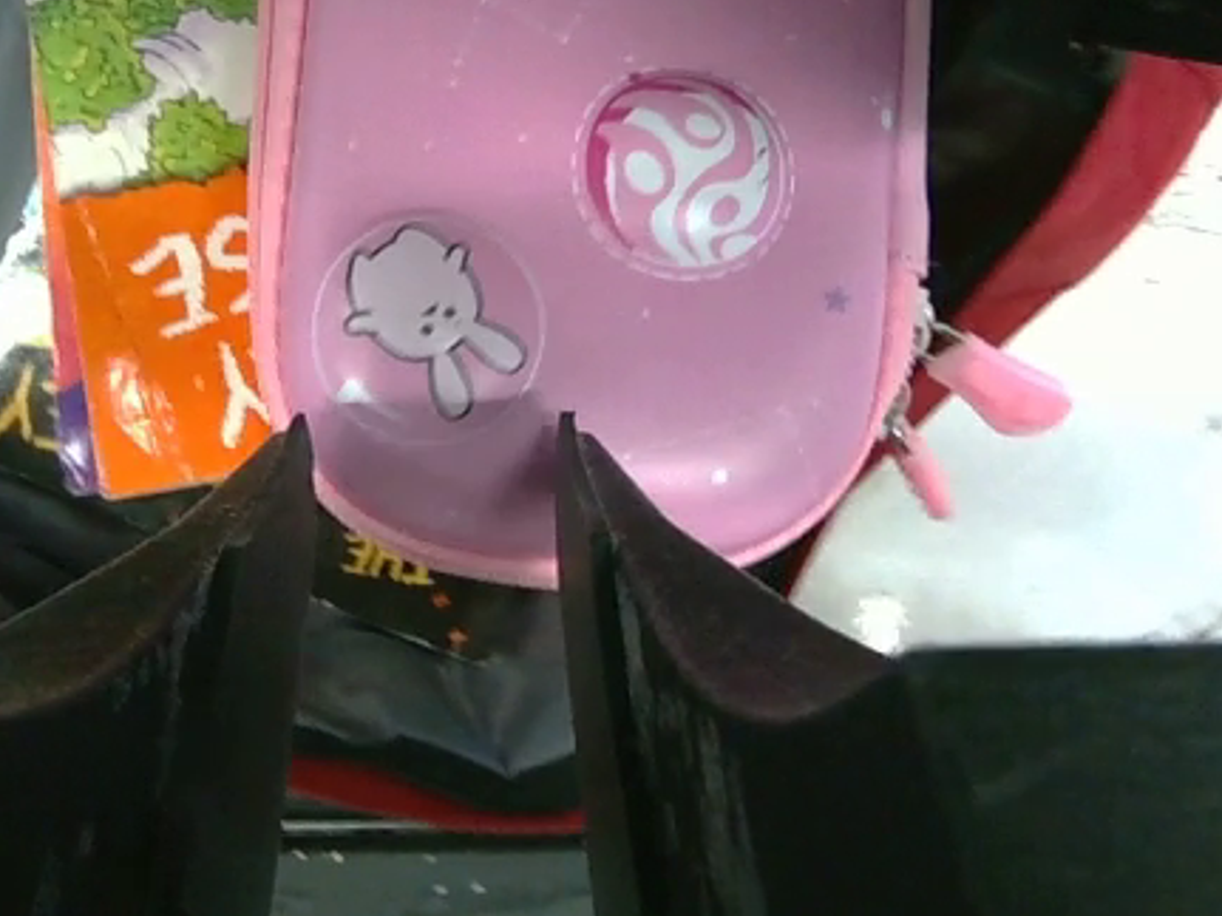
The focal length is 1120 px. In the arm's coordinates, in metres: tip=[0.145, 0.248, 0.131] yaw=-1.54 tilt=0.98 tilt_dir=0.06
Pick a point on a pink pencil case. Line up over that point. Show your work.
Pink pencil case: at (616, 58)
Where the gripper would land: (438, 464)
Offset right in the picture ≈ 0.026 m
Offset up in the picture ≈ 0.056 m
Picture right, in the arm's axes = (cos(yaw), sin(yaw)) = (cos(-1.54), sin(-1.54)) = (0.031, -1.000)
Picture up, in the arm's axes = (-sin(yaw), cos(yaw)) = (1.000, 0.031)
Move = offset right · picture right + offset up · picture up = 0.026 · (0.031, -1.000) + 0.056 · (1.000, 0.031) = (0.057, -0.024) m
Goal = tip + move = (0.145, 0.248) + (0.057, -0.024) = (0.202, 0.224) m
Length of the move = √(0.057² + (-0.024)²) = 0.062 m
Lined up already (within 0.02 m)? 0.062 ≥ 0.02, so no
